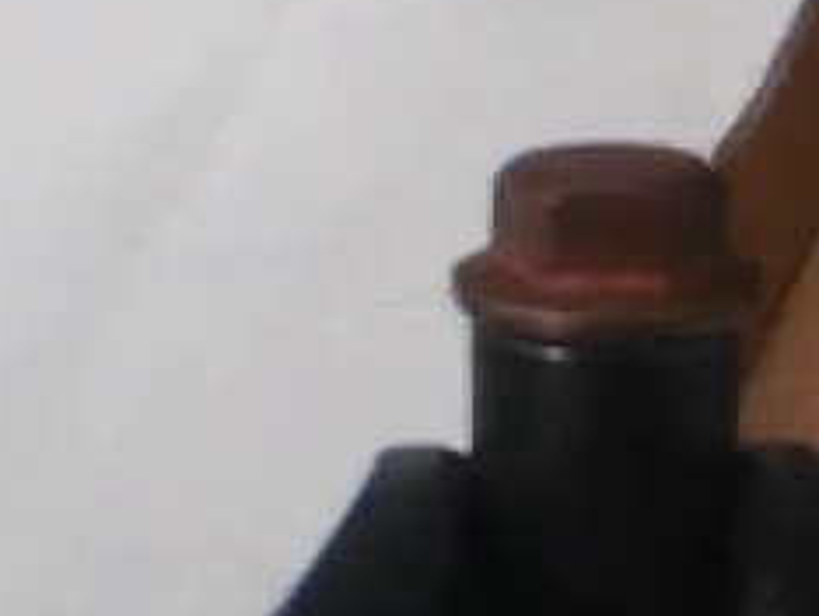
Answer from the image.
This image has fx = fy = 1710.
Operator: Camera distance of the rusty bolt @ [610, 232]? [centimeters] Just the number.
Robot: 10
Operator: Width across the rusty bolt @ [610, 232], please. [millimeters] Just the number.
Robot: 15
